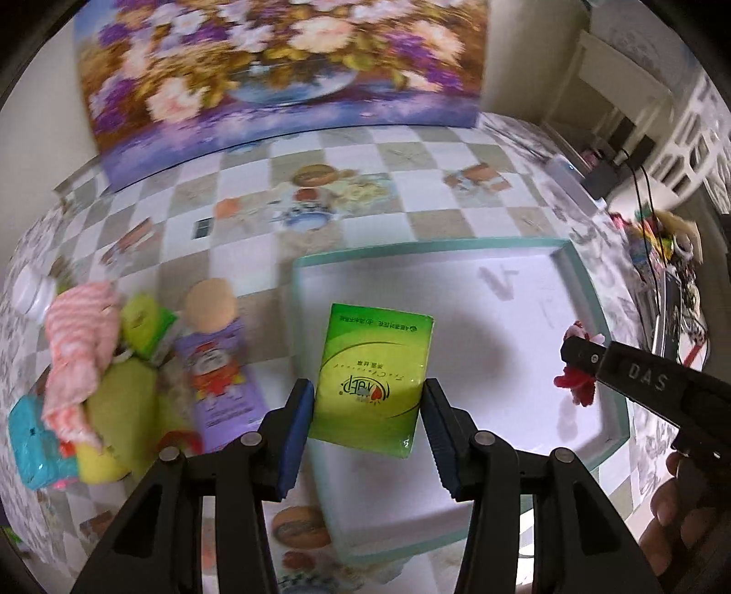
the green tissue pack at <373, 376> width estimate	1.8 inches
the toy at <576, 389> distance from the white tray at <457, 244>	6.1 inches
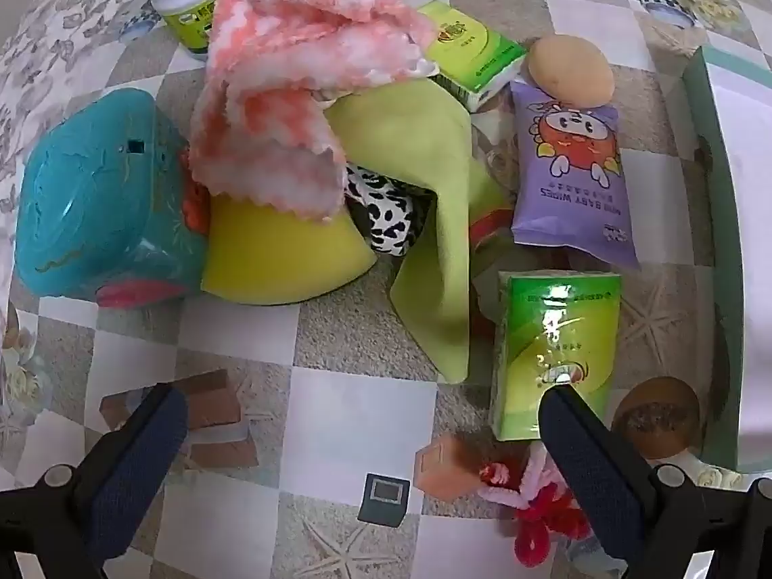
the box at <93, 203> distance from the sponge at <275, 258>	3.1 inches
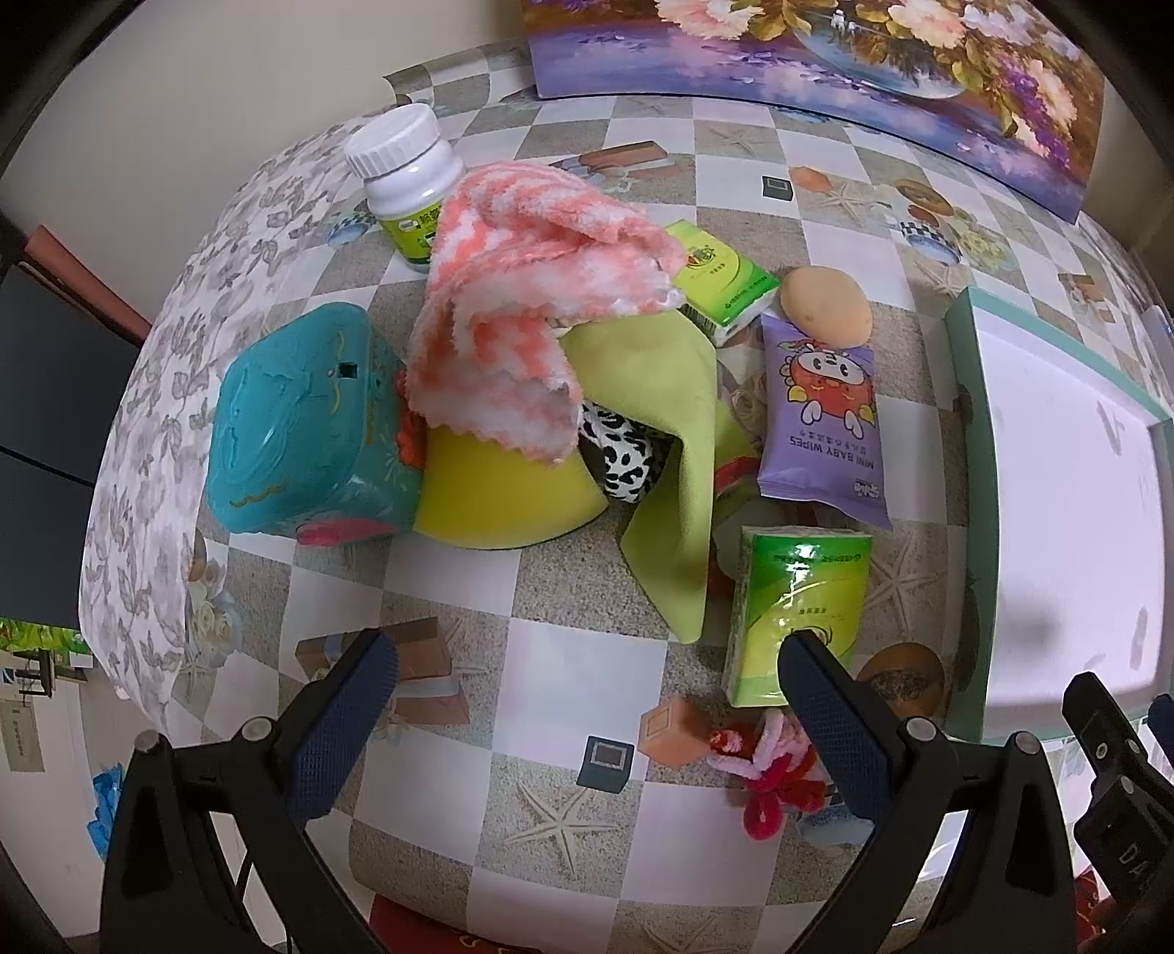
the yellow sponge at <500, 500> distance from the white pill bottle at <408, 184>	6.6 inches
